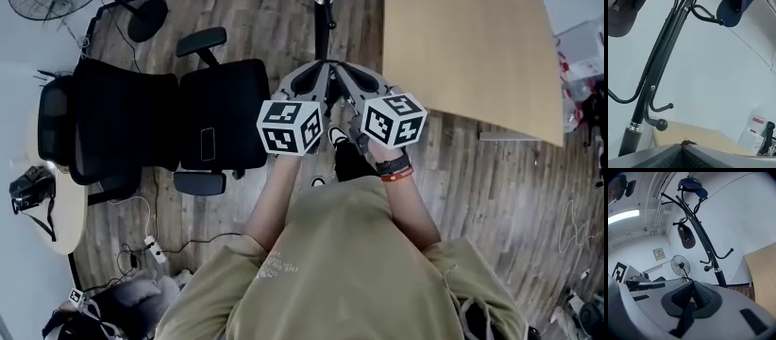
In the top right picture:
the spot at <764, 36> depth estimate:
6.3 feet.
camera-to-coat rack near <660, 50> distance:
1.0 feet.
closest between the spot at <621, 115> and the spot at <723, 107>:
The spot at <621, 115>.
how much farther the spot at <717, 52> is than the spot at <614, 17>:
3.8 feet.
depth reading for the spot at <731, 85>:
5.3 feet.
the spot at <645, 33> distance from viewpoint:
3.4 feet.
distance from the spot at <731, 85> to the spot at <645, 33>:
4.4 feet.
